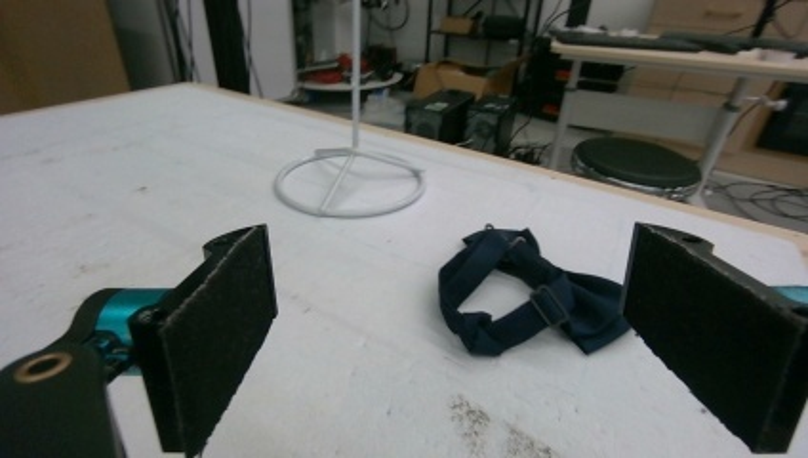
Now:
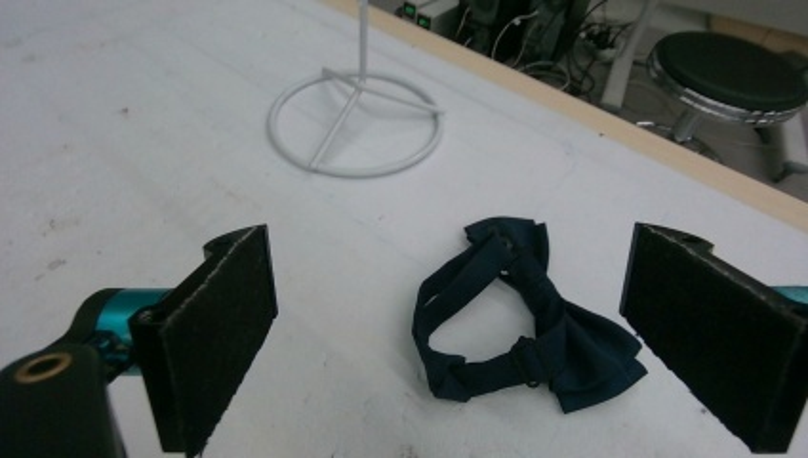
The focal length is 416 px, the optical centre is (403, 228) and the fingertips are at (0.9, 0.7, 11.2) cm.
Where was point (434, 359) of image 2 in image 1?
[464, 318]
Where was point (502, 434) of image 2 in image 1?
[538, 376]
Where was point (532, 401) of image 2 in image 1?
[557, 350]
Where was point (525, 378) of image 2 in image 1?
[547, 322]
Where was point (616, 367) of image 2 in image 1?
[618, 309]
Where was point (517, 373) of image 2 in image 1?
[539, 317]
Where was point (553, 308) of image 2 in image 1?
[553, 273]
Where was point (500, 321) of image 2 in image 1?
[510, 299]
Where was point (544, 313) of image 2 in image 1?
[546, 280]
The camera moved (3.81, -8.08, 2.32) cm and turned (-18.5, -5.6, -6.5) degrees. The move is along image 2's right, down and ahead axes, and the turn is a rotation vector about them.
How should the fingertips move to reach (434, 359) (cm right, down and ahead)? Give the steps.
In image 1: (464, 318)
Lens distortion: small
With the camera's turn undone = (464, 318) rotated by (18.5, 5.6, 6.5) degrees = (502, 191)
Disparity in y = 191 − 359 = -168 px
Pixels from centre = 191 − 228 = -37 px
Depth = (focal length × move down − pixels from centre × move ahead) / disparity = (416 × (-8.08) − (-37) × 2.32) / (-168) = (-3361.28 − (-85.84)) / (-168) = -3275.44 / (-168) = 19.5 cm
Right of the camera = (x − centre x) × depth / focal length = (434 − 403) × 19.5 / 416 = 1.5 cm
Down from the camera = (y − centre y) × depth / focal length = (359 − 228) × 19.5 / 416 = 6.1 cm
From the fingertips = (right, down, depth) − fingertips = (1.5, 6.1, 19.5) − (0.9, 0.7, 11.2) = (0.6, 5.4, 8.3) cm
Between the fingers? no
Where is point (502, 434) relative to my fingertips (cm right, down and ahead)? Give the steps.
In image 1: (538, 376)
Lens distortion: small
With the camera's turn undone = (538, 376) rotated by (18.5, 5.6, 6.5) degrees = (564, 254)
Disparity in y = 254 − 434 = -180 px
Pixels from centre = 254 − 228 = 26 px
Depth = (focal length × move down − pixels from centre × move ahead) / disparity = (416 × (-8.08) − 26 × 2.32) / (-180) = (-3361.28 − 60.32) / (-180) = -3421.6 / (-180) = 19.0 cm
Right of the camera = (x − centre x) × depth / focal length = (502 − 403) × 19.0 / 416 = 4.5 cm
Down from the camera = (y − centre y) × depth / focal length = (434 − 228) × 19.0 / 416 = 9.4 cm
From the fingertips = (right, down, depth) − fingertips = (4.5, 9.4, 19.0) − (0.9, 0.7, 11.2) = (3.6, 8.7, 7.8) cm
Between the fingers? no
